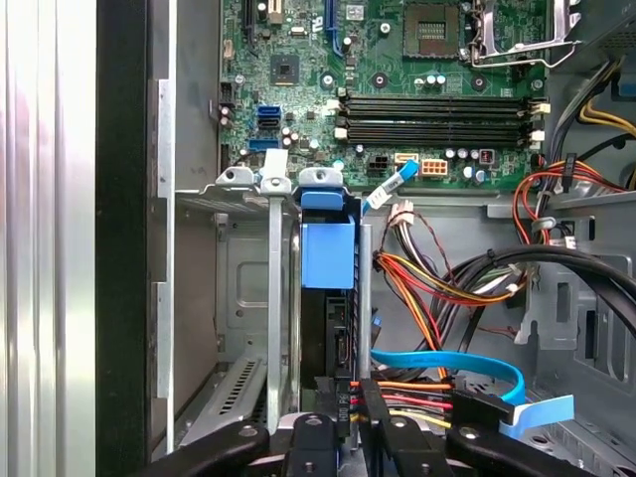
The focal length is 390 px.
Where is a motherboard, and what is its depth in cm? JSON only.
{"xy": [365, 86], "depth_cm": 29.5}
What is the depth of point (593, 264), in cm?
21.0
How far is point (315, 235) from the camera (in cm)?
15.7
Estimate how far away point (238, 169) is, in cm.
15.5
